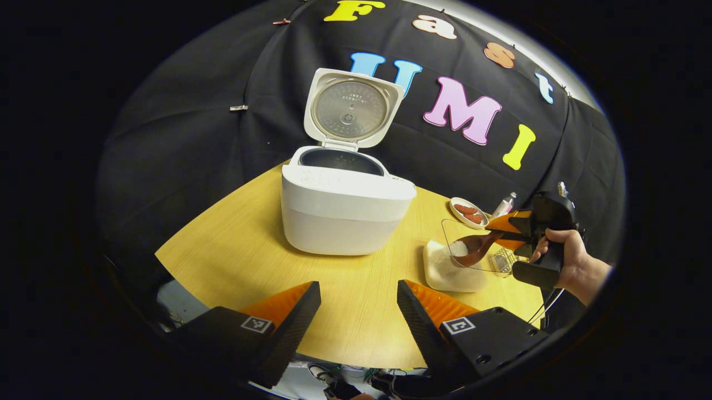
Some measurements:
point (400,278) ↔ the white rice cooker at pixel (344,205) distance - 23.3 centimeters
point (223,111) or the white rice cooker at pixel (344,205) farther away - Point (223,111)
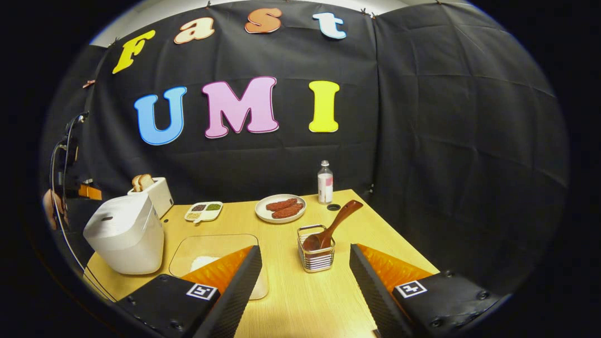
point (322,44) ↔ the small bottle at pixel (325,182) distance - 86.0 centimeters
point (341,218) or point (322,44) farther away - Point (322,44)
